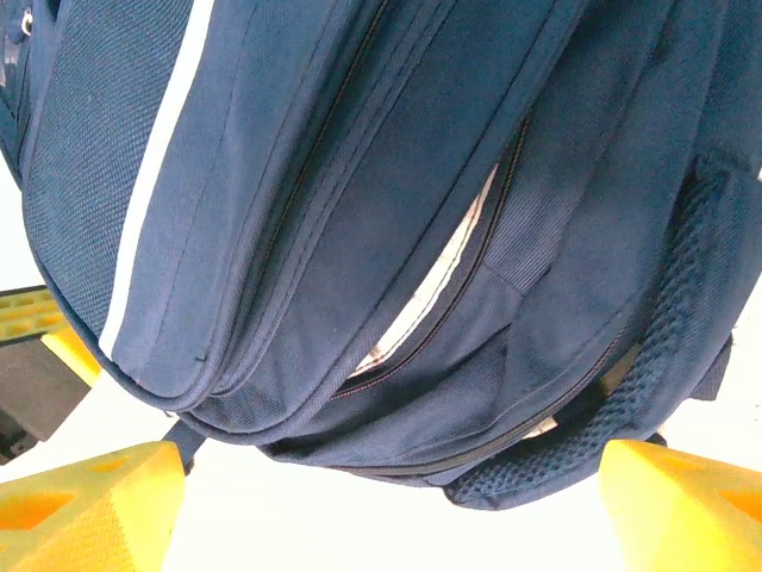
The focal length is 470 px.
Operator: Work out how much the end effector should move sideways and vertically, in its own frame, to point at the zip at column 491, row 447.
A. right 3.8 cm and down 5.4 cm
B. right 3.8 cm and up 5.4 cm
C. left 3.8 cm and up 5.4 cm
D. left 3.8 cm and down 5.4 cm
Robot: A
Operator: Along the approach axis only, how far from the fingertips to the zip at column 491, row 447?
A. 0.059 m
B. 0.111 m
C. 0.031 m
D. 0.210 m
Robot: A
